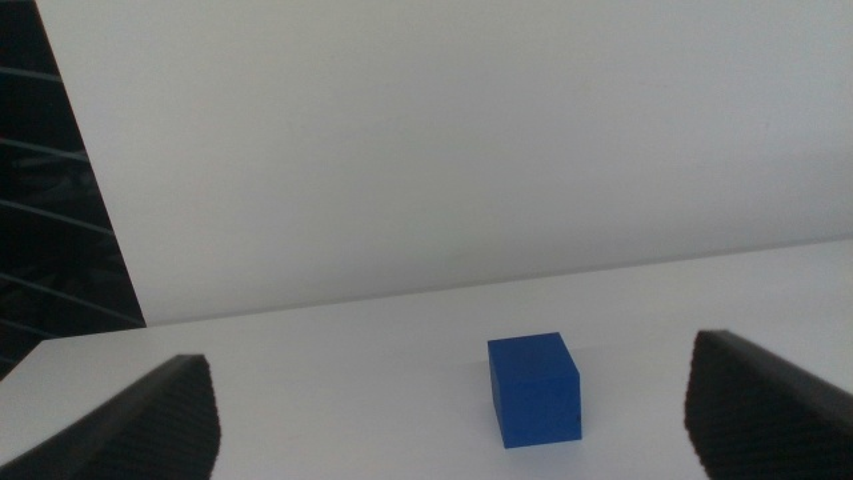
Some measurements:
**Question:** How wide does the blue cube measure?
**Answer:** 53 millimetres

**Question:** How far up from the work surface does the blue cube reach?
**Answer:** 55 millimetres

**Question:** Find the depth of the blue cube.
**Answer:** 368 millimetres

